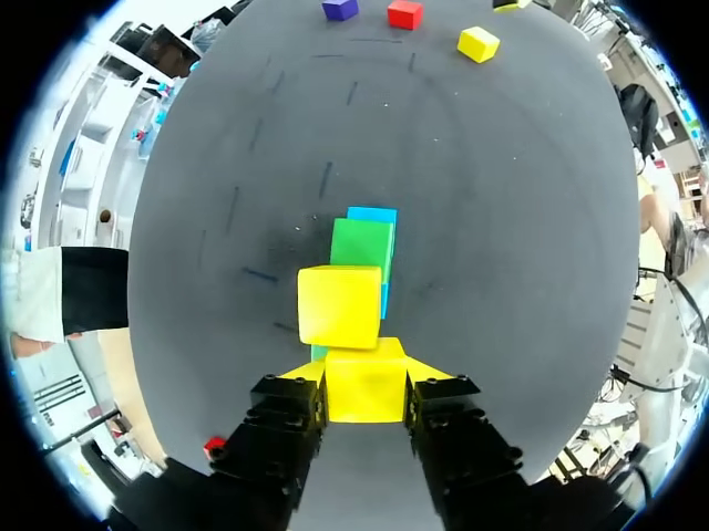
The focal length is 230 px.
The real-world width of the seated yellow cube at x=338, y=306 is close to 3.2 cm.
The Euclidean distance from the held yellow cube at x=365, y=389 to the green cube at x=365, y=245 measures 6.7 cm.
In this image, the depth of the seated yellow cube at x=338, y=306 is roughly 8.6 cm.
